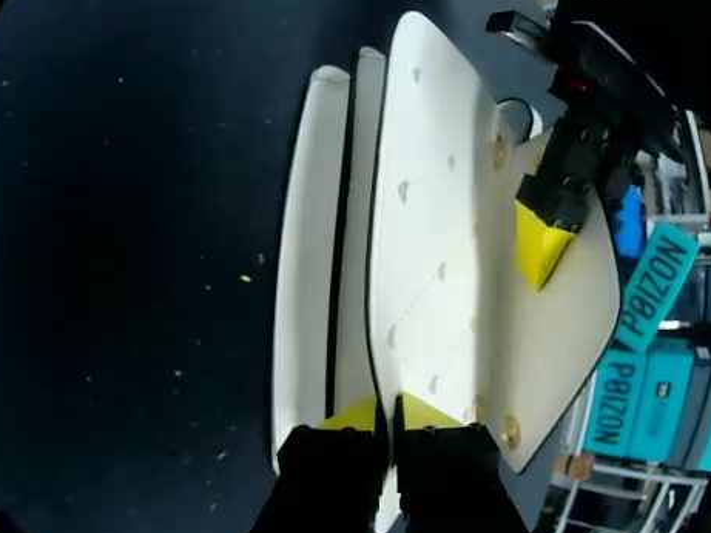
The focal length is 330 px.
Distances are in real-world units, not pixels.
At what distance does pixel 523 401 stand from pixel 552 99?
1.540ft

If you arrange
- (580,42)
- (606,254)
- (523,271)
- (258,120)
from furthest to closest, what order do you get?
(523,271) → (258,120) → (606,254) → (580,42)

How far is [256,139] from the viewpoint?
0.408ft

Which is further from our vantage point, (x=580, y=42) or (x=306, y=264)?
(x=306, y=264)

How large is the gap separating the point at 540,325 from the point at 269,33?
19.2 cm

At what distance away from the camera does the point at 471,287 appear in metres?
0.141

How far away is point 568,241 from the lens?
0.122 meters

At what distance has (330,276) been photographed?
13.6 cm

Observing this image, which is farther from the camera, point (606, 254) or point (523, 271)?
point (523, 271)

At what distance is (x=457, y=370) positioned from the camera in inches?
5.38

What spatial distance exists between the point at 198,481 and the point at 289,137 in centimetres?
15.3

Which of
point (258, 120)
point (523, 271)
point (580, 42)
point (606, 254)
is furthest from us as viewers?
point (523, 271)

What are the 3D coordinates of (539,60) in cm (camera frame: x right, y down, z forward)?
(27.0, -32.0, 36.9)

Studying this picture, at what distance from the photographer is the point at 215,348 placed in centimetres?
11.5

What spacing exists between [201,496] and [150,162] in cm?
13.5

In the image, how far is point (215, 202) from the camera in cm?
11.5

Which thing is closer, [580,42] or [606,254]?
[580,42]

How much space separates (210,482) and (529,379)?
0.515ft

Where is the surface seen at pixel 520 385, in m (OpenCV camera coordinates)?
(0.083, 0.062, 0.144)

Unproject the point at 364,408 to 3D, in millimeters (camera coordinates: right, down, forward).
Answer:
(2, 44, 94)

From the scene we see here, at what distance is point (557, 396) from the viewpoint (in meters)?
0.118

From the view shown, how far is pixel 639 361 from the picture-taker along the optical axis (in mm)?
625

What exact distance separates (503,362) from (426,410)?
0.090 m
